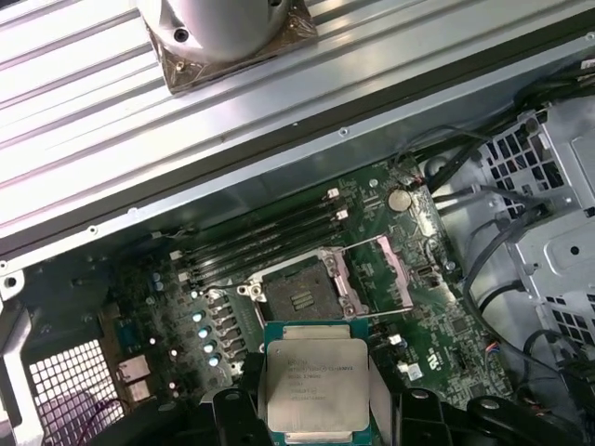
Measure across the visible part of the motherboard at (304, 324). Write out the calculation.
Real size ~ 30.5 cm
Opposite edges: (120, 386), (460, 272)
Size in the image = sqrt((460 - 120)**2 + (386 - 272)**2) = 359 px
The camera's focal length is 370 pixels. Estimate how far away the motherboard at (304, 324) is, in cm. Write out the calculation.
Depth = focal length * real size / size in the image = 370 * 30.5 / 359 = 31.4 cm
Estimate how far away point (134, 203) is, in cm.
18.8
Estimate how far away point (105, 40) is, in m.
0.377
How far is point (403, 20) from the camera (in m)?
0.368
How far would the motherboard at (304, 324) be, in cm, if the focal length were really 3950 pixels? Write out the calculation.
Depth = focal length * real size / size in the image = 3950 * 30.5 / 359 = 335.6 cm
